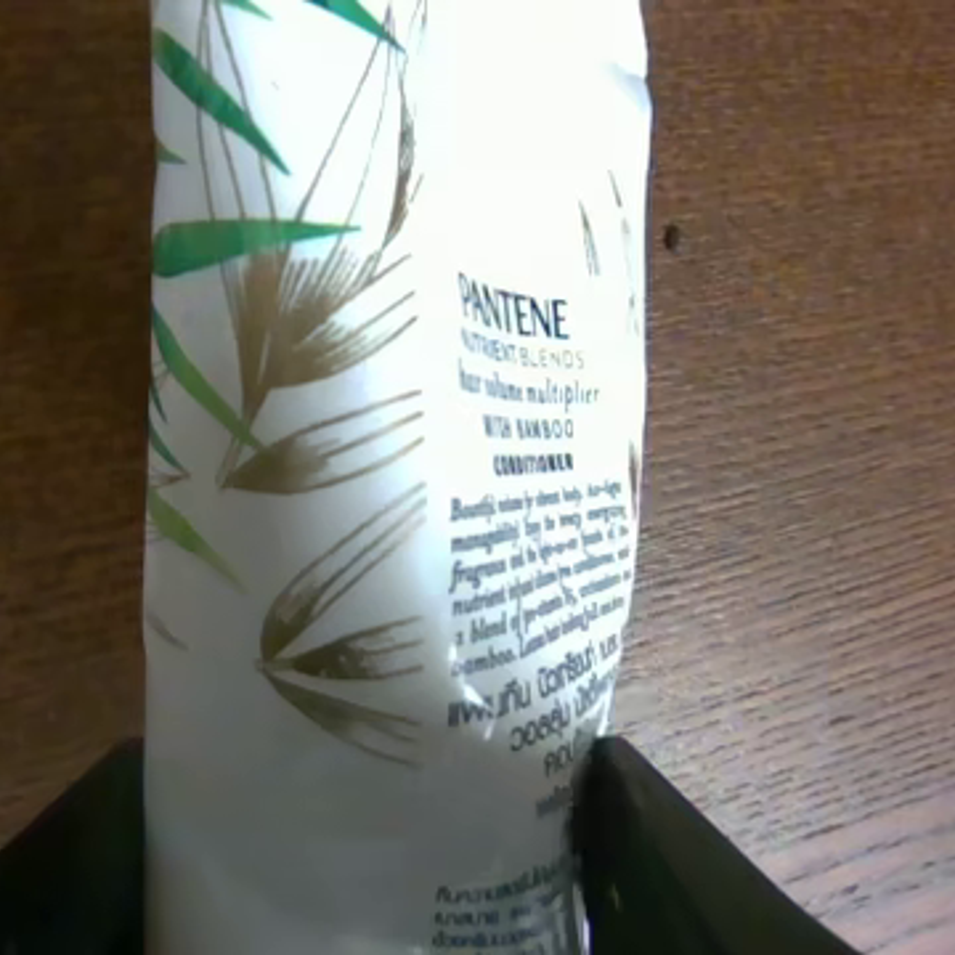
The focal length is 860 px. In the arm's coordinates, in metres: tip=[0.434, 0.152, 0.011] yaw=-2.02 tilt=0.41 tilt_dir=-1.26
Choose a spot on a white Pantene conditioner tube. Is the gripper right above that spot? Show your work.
White Pantene conditioner tube: at (388, 399)
Spot straight below the gripper: (351, 790)
Error right in the image ≈ -0.002 m
Error up in the image ≈ 0.044 m
Image right, in the arm's axes = (cos(yaw), sin(yaw)) = (cos(-2.02), sin(-2.02)) = (-0.434, -0.901)
Image up, in the arm's axes = (-sin(yaw), cos(yaw)) = (0.901, -0.434)
Move = error right × image right + error up × image up = -0.002 × (-0.434, -0.901) + 0.044 × (0.901, -0.434) = (0.041, -0.017) m
New position = tip + move = (0.434, 0.152) + (0.041, -0.017) = (0.475, 0.135) m
Length of the move = √(0.041² + (-0.017)²) = 0.044 m
Lined up (within 0.02 m)? 0.044 ≥ 0.02, so no
